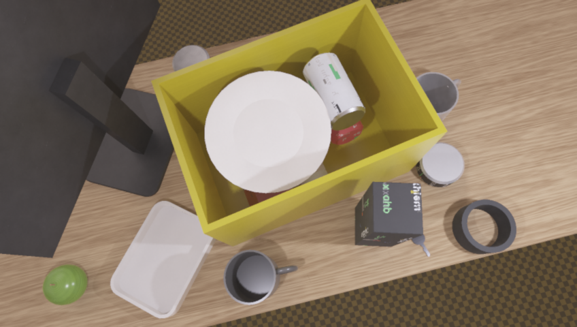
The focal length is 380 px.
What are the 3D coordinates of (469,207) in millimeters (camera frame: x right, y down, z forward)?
(330, 80, 692)

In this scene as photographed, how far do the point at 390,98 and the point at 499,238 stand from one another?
0.333m

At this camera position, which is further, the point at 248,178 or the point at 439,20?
the point at 439,20

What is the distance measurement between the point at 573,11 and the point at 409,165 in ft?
1.859

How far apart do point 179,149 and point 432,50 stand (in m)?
0.600

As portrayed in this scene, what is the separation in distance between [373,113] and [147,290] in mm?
570

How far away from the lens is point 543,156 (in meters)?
0.763

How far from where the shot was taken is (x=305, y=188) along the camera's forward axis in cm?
54.1

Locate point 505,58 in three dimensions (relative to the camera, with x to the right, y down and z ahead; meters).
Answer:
(0.473, -0.228, 0.829)

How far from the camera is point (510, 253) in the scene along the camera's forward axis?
1.343m

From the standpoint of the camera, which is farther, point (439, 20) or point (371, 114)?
point (439, 20)

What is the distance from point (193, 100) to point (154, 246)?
297mm

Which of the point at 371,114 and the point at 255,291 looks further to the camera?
the point at 371,114

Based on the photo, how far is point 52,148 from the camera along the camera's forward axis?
571 millimetres

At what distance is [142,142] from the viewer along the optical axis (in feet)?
2.541

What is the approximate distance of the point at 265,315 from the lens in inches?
51.97

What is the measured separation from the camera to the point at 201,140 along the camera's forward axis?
80.3 centimetres

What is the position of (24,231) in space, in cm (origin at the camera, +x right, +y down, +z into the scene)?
(-38.6, 10.0, 55.6)

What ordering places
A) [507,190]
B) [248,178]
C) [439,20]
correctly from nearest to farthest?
[248,178] < [507,190] < [439,20]

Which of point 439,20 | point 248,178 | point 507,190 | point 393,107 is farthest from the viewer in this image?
point 439,20

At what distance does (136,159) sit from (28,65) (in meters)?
0.319

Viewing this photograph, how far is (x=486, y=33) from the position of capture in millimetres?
850

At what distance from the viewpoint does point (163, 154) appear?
79.1 cm
